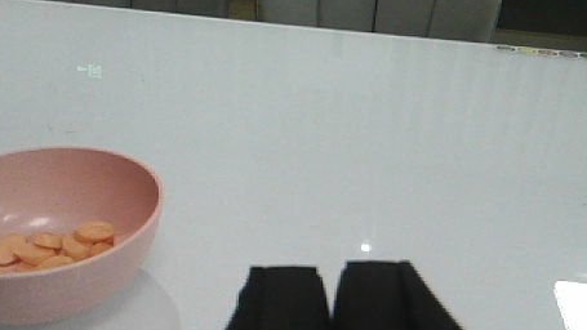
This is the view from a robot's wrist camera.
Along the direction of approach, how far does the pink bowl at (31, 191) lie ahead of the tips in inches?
Along where the gripper points, the separation between its tips and the pink bowl is 10.7 in.
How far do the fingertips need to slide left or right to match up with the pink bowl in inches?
The side-to-side move that centers the gripper on the pink bowl is 7.3 in to the left.
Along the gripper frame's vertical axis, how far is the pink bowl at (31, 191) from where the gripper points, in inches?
The up/down move of the end effector in its own frame that lines it up with the pink bowl at (31, 191) is 4.1 in down.
